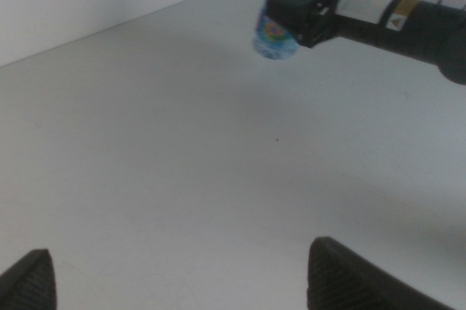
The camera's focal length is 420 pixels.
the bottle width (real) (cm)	5.4
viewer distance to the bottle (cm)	50.5
